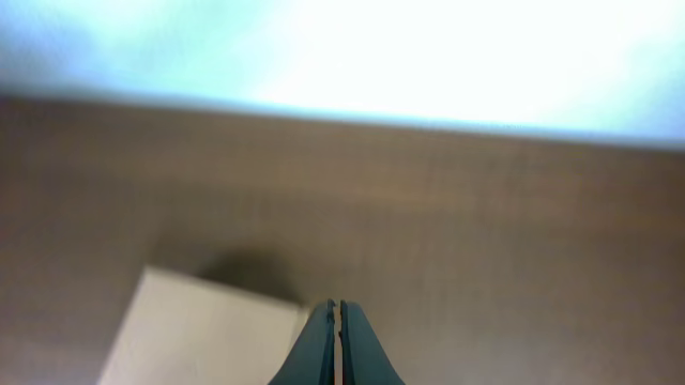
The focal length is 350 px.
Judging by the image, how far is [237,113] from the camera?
0.64 metres

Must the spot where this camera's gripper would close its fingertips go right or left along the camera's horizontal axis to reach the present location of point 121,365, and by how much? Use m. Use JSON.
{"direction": "left", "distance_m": 0.249}

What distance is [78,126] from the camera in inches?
25.52

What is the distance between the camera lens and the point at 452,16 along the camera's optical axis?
0.39 meters

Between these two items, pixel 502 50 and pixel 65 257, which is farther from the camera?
pixel 65 257

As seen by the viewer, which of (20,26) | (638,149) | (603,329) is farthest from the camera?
(638,149)

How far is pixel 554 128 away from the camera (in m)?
0.55

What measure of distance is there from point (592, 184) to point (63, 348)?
83.1 centimetres

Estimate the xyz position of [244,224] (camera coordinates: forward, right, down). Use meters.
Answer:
(0.552, -0.151, 0.052)

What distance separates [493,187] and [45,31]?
0.71 metres

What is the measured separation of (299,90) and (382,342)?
0.39m

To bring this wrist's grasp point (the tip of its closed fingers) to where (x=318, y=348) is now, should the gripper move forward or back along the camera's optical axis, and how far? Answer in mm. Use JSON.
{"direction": "back", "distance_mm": 27}

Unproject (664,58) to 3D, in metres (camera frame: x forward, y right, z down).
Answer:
(0.400, 0.376, -0.154)

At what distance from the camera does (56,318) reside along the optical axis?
1.686 feet

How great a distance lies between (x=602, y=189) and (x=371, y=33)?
1.410 ft

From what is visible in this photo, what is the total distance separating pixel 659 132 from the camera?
0.52 metres

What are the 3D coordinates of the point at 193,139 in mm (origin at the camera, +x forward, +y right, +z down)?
(620, -262, -92)

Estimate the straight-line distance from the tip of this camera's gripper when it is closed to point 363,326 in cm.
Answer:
2.2

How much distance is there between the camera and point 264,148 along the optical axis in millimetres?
603

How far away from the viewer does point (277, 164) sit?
1.933 feet

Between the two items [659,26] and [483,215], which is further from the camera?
[483,215]

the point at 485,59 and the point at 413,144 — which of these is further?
the point at 413,144

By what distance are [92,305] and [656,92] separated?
0.84 m

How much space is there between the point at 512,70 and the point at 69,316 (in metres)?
0.72

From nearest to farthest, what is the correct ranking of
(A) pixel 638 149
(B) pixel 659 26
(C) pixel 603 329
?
(B) pixel 659 26 → (C) pixel 603 329 → (A) pixel 638 149

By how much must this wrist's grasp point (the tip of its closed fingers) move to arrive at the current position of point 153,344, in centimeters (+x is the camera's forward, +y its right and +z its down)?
(30.3, -21.4, 14.3)

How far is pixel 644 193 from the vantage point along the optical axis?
529 millimetres
